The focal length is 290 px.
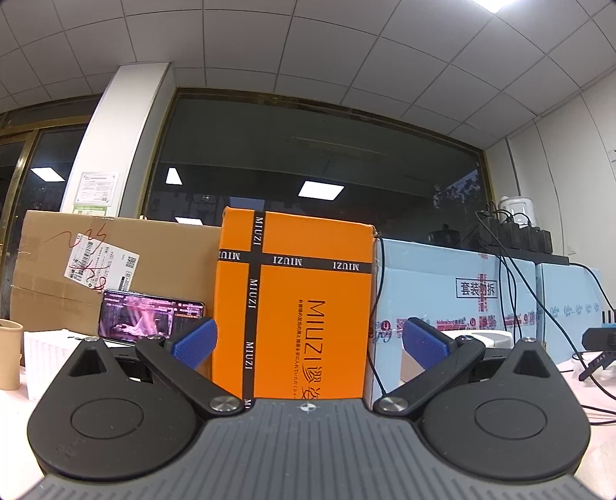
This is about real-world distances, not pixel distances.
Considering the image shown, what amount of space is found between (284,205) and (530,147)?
2.52m

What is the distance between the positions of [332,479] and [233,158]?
2.50m

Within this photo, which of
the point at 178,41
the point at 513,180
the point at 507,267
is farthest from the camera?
the point at 513,180

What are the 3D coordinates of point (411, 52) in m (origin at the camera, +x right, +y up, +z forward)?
(0.745, 1.451, 1.639)

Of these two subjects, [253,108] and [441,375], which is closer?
[441,375]

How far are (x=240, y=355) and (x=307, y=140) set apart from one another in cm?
240.4

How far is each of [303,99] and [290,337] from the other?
97.01 inches

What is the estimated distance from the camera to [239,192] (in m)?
2.38

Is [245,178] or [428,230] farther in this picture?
[428,230]

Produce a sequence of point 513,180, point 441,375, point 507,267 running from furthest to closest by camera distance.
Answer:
point 513,180
point 507,267
point 441,375

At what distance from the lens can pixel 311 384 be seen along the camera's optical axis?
1.145ft

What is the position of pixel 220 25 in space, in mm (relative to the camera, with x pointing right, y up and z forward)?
(-610, 1559, 1461)

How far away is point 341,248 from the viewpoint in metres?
0.38

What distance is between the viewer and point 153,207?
2.12m

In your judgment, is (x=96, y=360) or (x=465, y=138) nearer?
(x=96, y=360)

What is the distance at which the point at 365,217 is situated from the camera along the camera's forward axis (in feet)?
8.97

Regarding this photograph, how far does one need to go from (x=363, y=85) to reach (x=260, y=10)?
1072 mm

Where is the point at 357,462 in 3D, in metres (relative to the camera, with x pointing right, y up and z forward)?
(0.009, -0.039, 0.042)

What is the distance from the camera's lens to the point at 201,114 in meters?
2.24

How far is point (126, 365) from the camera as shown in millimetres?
78

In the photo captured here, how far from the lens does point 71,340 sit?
26.5 centimetres

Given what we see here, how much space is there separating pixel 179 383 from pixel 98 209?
192.3 cm

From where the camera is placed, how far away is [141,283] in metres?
0.38
